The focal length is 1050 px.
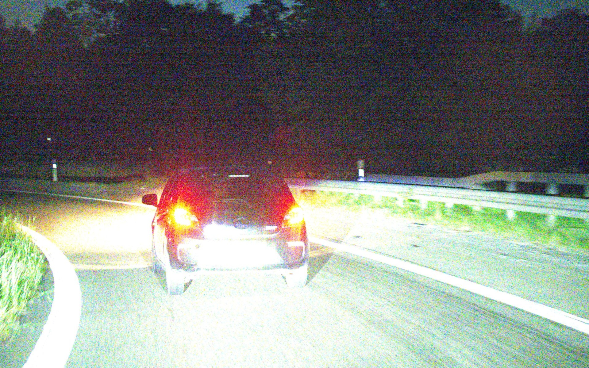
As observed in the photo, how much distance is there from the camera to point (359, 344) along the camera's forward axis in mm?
9484

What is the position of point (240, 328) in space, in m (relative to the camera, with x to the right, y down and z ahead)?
(-0.52, 1.47, 10.48)

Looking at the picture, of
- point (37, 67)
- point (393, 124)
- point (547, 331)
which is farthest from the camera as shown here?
point (37, 67)

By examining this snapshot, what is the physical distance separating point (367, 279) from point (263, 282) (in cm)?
360

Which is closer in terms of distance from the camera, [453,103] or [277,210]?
[277,210]

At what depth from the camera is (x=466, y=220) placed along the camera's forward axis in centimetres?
2106

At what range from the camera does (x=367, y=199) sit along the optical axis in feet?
90.1

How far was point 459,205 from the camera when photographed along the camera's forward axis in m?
21.7

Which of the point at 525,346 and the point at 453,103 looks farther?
the point at 453,103

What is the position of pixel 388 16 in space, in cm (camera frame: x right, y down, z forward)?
(327, -555, 3573)

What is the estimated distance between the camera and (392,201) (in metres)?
26.3

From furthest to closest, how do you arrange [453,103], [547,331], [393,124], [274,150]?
[274,150]
[393,124]
[453,103]
[547,331]

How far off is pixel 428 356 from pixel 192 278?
298 centimetres

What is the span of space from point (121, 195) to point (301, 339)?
90.4ft

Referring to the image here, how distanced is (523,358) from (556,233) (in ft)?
32.6

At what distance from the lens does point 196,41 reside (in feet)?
148

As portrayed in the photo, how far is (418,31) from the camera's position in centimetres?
3103

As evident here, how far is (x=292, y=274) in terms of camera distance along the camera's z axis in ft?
35.6

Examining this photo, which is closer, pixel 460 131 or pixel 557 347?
pixel 557 347

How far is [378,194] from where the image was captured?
26.0m

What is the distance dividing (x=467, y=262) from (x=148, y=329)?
671 cm

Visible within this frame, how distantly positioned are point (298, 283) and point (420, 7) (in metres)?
20.8

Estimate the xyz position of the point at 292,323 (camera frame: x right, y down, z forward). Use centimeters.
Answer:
(0, 145, 1070)
